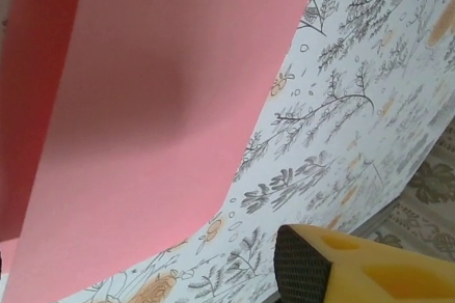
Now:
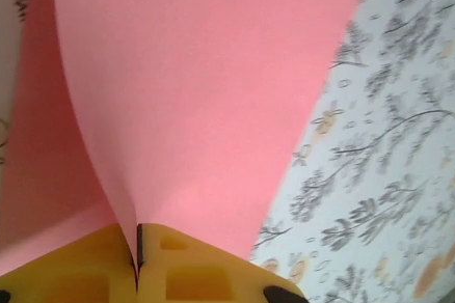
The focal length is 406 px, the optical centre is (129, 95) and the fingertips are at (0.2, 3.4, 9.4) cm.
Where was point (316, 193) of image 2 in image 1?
[249, 155]
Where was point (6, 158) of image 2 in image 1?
out of view
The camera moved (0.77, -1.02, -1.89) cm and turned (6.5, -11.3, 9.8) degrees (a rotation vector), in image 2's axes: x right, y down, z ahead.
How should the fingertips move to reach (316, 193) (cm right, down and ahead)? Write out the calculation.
In image 1: (249, 155)
Lens distortion: small
Corrected for the turn = (249, 155) rotated by (-6.5, 11.3, -9.8) degrees = (360, 179)
Disparity in x = 360 - 316 = 44 px
Pixels from centre = 360 - 129 = 231 px
Depth = (focal length * move right - pixels from centre * move ahead) / disparity = (406 * 0.77 - 231 * (-1.89)) / 44 = (312.62 - (-436.59)) / 44 = 749.21 / 44 = 17.0 cm
Right of the camera = (x - centre x) * depth / focal length = (316 - 129) * 17.0 / 406 = 7.8 cm
Down from the camera = (y - centre y) * depth / focal length = (193 - 95) * 17.0 / 406 = 4.1 cm
Offset = (right, down, depth) - fingertips = (7.8, 4.1, 17.0) - (0.2, 3.4, 9.4) = (7.6, 0.7, 7.6) cm
Would the fingertips close on that exact spot? no
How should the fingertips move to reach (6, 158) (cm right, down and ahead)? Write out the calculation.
In image 1: out of view, so can't triangulate
Estimated depth ~ 8.9 cm
Right of the camera = (x - centre x) * depth / focal length = (6 - 129) * 8.9 / 406 = -2.7 cm
Down from the camera = (y - centre y) * depth / focal length = (158 - 95) * 8.9 / 406 = 1.4 cm
Offset = (right, down, depth) - fingertips = (-2.7, 1.4, 8.9) - (0.2, 3.4, 9.4) = (-2.9, -2.0, -0.5) cm
Would the fingertips close on that exact spot? no
